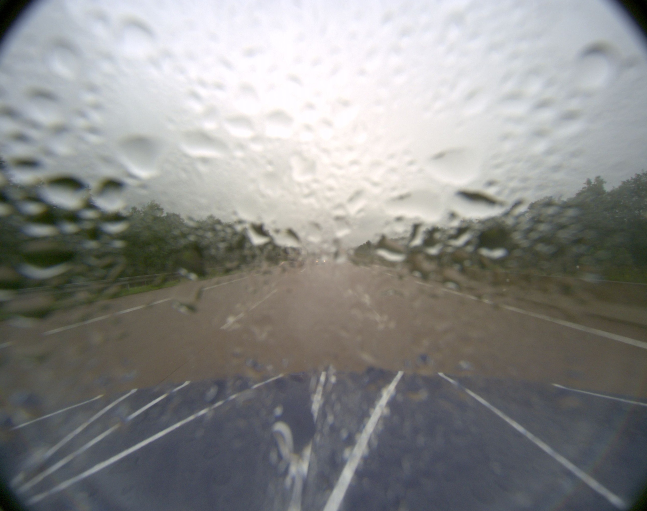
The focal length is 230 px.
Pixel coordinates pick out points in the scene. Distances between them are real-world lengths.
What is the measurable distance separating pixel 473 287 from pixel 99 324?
41.0ft

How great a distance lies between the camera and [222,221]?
64.1 m

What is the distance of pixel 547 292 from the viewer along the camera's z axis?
6.19 meters

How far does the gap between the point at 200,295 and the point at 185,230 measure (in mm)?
39339

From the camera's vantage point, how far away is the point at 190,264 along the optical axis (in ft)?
141

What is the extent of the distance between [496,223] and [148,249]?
268ft

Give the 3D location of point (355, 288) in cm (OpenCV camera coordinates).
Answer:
(147, 148, 1101)

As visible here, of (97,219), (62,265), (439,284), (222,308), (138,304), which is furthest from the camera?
(97,219)

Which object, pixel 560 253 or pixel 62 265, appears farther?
pixel 560 253

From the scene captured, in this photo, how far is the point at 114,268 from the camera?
26.8 meters

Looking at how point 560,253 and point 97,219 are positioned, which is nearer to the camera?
point 97,219

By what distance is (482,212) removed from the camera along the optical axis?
71641 mm

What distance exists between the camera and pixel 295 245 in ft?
115

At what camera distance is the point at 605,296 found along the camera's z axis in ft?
16.1

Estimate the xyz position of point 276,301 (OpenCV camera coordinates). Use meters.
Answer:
(-1.79, 1.63, 8.53)

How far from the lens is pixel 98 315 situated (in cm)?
724

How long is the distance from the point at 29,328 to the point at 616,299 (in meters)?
13.9

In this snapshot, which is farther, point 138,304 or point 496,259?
point 496,259

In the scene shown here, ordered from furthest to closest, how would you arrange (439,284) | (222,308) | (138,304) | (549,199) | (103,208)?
1. (549,199)
2. (103,208)
3. (439,284)
4. (138,304)
5. (222,308)

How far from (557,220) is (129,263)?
3253 inches

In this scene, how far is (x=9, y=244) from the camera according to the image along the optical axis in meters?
17.4

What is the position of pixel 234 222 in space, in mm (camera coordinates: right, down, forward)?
(-27865, -10777, 69921)

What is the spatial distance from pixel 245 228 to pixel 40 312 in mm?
68313
